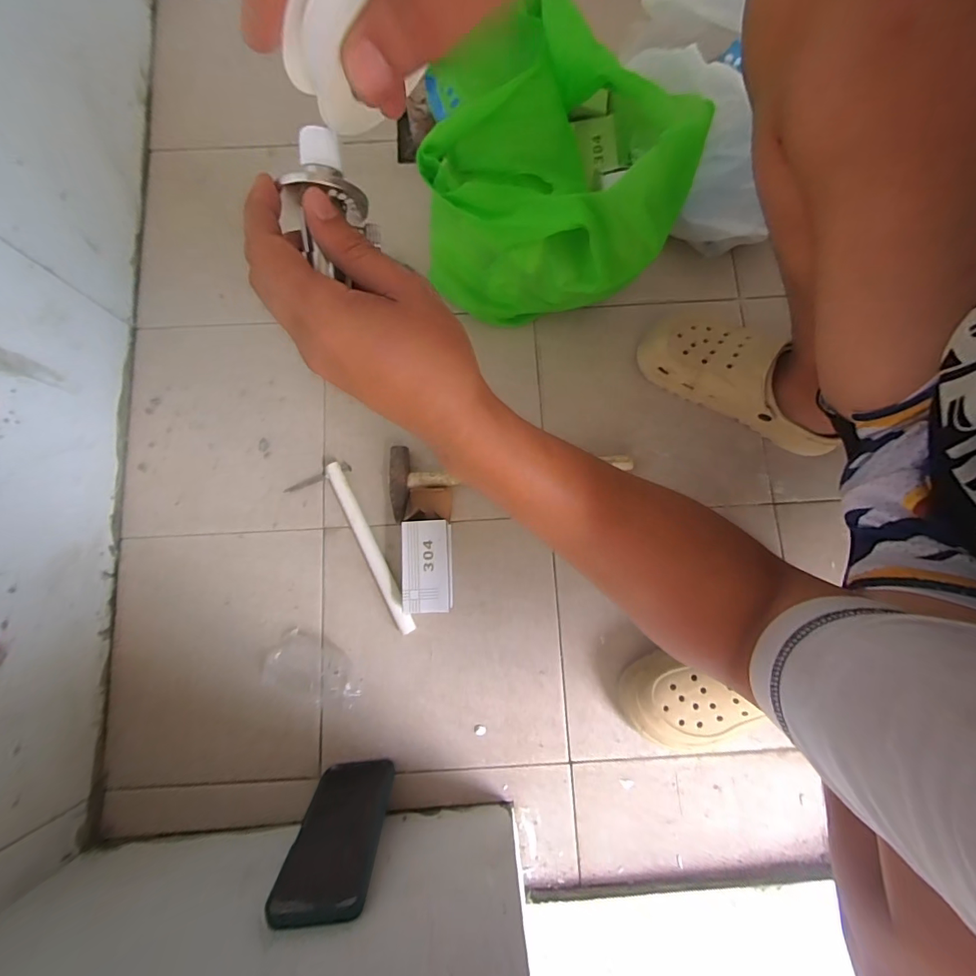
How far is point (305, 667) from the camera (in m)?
0.521
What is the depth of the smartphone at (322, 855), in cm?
44.7
